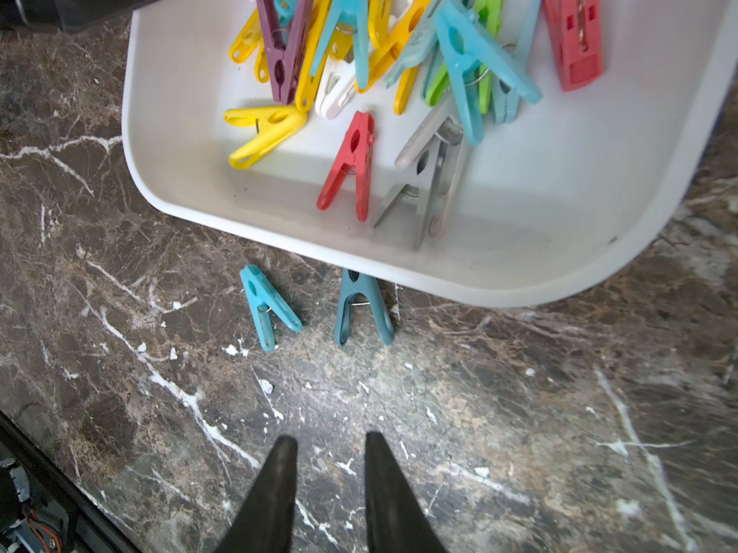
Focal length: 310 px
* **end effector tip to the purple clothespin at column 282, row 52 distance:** 19 centimeters
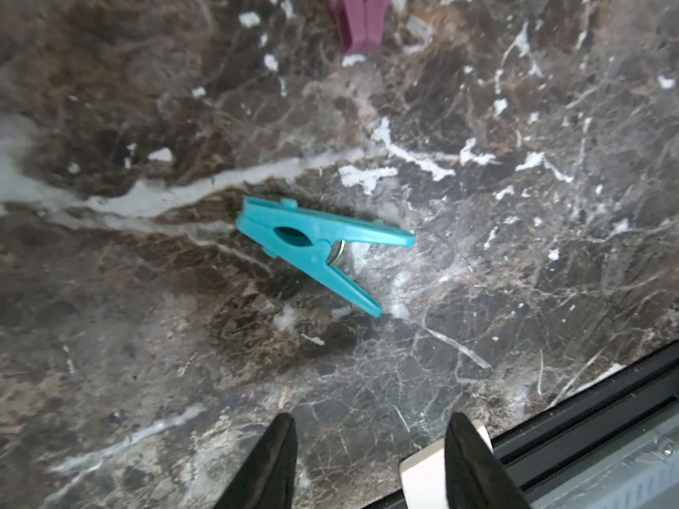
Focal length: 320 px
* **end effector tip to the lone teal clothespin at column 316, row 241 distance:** 6 centimeters
